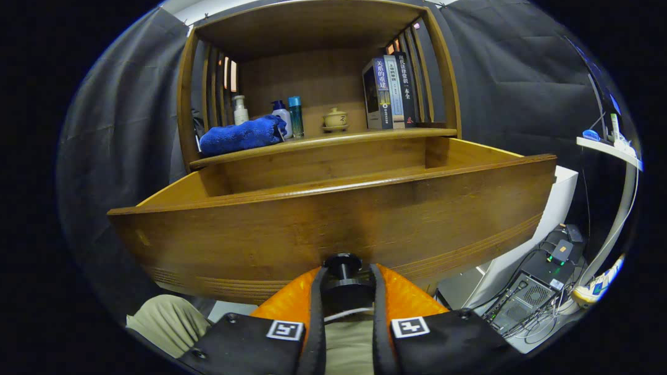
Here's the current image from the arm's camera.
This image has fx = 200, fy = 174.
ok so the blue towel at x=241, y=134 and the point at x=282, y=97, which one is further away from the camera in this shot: the point at x=282, y=97
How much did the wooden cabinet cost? Can't tell from the photo.
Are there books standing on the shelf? Yes, several books are standing on the right side of the shelf.
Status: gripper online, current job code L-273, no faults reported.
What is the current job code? The job code is L-273.
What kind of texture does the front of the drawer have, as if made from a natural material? Woodgrain
